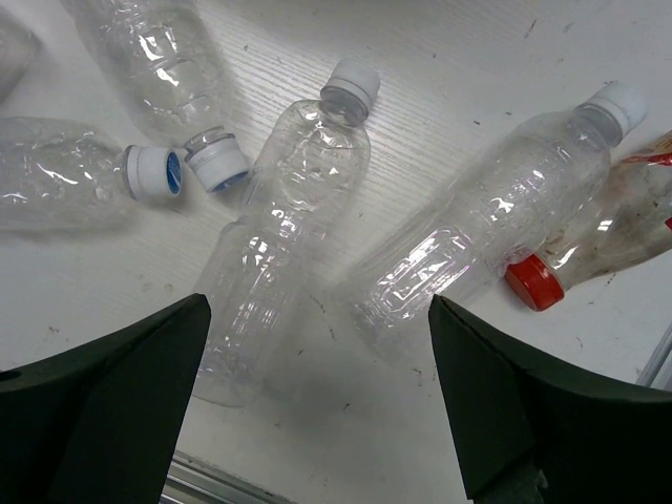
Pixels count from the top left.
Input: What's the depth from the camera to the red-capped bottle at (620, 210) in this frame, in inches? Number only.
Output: 9.5
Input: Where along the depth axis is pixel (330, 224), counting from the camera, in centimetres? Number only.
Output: 26.0
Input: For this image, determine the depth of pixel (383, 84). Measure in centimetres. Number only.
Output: 26.8
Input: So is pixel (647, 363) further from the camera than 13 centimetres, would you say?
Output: yes
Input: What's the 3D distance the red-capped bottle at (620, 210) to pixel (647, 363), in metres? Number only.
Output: 0.128
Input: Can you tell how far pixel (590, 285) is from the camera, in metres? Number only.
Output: 0.285
